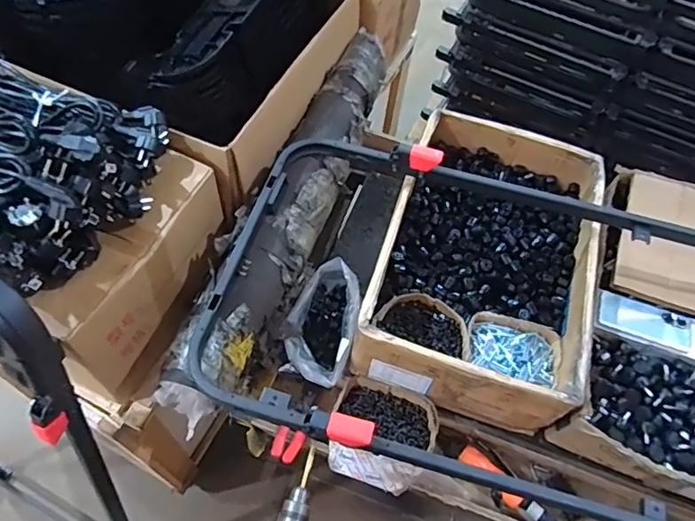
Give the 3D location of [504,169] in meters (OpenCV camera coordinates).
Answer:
(0.329, -0.190, 1.094)

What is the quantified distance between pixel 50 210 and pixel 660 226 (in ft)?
3.074

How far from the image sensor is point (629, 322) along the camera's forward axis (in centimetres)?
96.5

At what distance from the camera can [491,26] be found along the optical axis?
1.619 meters

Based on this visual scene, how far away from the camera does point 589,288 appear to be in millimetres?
872

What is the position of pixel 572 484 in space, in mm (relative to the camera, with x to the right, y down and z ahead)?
(394, 393, 919)

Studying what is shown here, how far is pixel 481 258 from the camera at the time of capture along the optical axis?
100.6 cm

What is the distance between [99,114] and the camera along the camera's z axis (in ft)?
2.557

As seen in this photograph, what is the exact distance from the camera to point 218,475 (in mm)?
1437

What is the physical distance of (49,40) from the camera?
2.739ft

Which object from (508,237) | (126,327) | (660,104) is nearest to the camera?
(126,327)

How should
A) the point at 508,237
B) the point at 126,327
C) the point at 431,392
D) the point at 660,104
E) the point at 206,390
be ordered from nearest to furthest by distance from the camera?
the point at 206,390 < the point at 126,327 < the point at 431,392 < the point at 508,237 < the point at 660,104

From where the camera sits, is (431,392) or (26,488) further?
(26,488)

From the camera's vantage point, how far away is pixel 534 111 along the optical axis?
177.0 cm

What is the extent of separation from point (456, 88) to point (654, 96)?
1.995 feet

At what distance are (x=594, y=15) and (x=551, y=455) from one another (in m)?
1.166

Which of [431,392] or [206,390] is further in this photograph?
[431,392]

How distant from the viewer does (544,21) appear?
4.939 ft

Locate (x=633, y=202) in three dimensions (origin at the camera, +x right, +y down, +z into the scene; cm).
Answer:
(57.3, -11.6, 104.9)

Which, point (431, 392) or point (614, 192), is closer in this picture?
point (431, 392)

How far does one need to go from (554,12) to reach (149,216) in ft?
4.191

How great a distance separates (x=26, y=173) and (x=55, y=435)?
362mm

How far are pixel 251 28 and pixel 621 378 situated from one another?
34.72 inches
